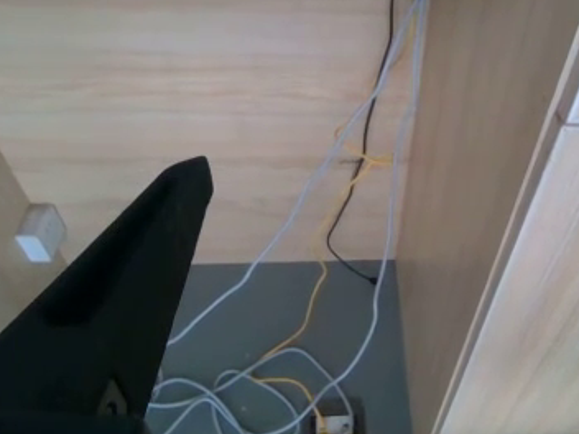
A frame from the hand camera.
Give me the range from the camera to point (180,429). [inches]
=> 40.4 in.
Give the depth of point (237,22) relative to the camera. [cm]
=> 79.6 cm.
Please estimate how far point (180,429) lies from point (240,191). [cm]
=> 44.0 cm.
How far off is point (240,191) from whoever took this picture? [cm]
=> 105.5 cm.
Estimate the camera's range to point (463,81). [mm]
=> 575 mm.
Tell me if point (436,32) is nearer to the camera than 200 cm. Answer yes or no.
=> Yes.
